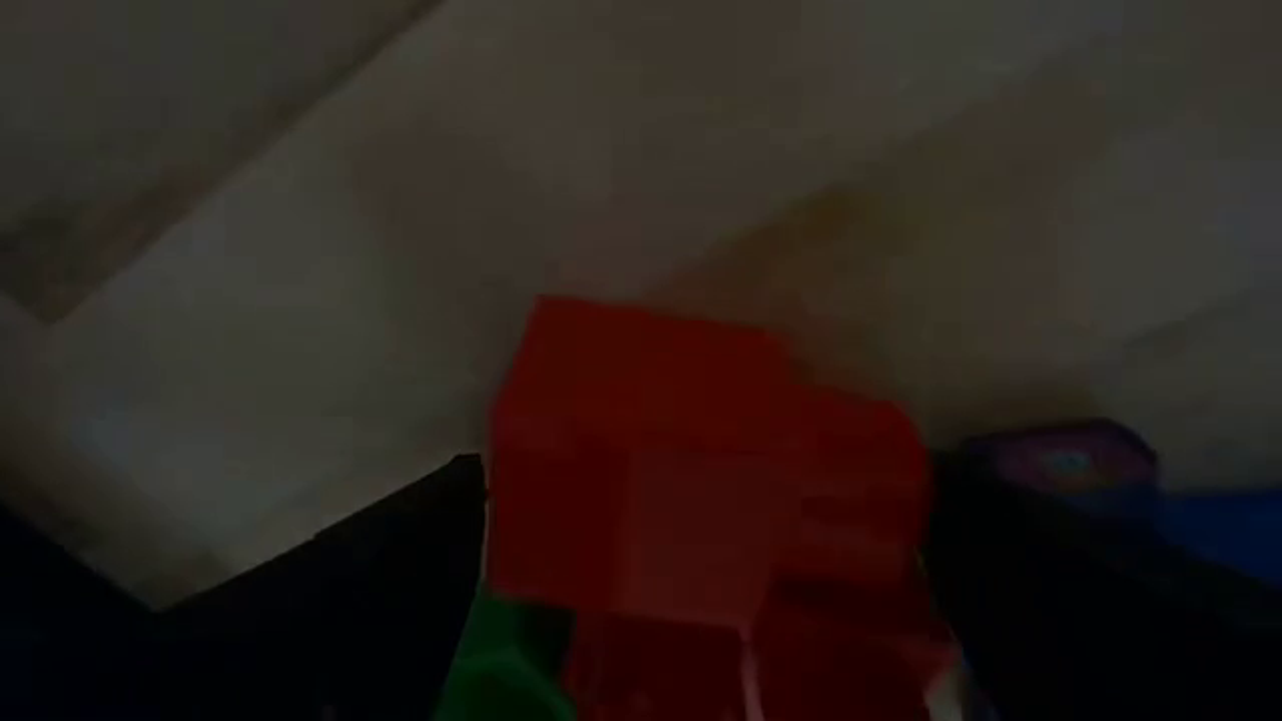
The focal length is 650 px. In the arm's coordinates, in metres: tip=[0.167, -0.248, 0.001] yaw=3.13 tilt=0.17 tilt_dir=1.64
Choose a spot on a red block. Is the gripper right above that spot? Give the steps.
Red block: at (700, 481)
Where the gripper would land: (705, 479)
Offset right in the image ≈ -0.004 m
Offset up in the image ≈ 0.018 m
Image right, in the arm's axes = (cos(yaw), sin(yaw)) = (cos(3.13), sin(3.13)) = (-1.000, 0.012)
Image up, in the arm's axes = (-sin(yaw), cos(yaw)) = (-0.012, -1.000)
Move = offset right × image right + offset up × image up = -0.004 × (-1.000, 0.012) + 0.018 × (-0.012, -1.000) = (0.004, -0.018) m
Goal = tip + move = (0.167, -0.248) + (0.004, -0.018) = (0.171, -0.266) m
Distance to move = √(0.004² + (-0.018)²) = 0.018 m
Lined up (within 0.02 m)? 0.018 < 0.02, so yes
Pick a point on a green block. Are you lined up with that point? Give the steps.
Green block: at (501, 671)
Where the gripper would land: (705, 479)
Offset right in the image ≈ -0.035 m
Offset up in the image ≈ -0.024 m
Image right, in the arm's axes = (cos(yaw), sin(yaw)) = (cos(3.13), sin(3.13)) = (-1.000, 0.012)
Image up, in the arm's axes = (-sin(yaw), cos(yaw)) = (-0.012, -1.000)
Move = offset right × image right + offset up × image up = -0.035 × (-1.000, 0.012) + (-0.024) × (-0.012, -1.000) = (0.035, 0.024) m
Goal = tip + move = (0.167, -0.248) + (0.035, 0.024) = (0.202, -0.224) m
Distance to move = √(0.035² + 0.024²) = 0.042 m
Lined up (within 0.02 m)? 0.042 ≥ 0.02, so no
